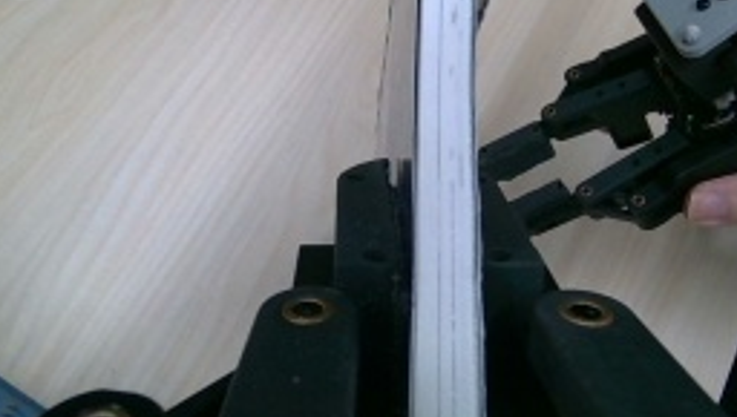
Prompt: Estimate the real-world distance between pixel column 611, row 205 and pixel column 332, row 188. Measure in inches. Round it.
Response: 7 inches

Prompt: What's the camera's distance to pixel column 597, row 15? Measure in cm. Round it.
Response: 42 centimeters

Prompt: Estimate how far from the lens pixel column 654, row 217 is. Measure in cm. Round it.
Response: 26 centimeters

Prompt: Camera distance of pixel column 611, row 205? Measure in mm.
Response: 266 millimeters

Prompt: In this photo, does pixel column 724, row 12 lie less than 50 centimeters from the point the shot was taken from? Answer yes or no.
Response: yes

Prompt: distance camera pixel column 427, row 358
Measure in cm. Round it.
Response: 7 centimeters

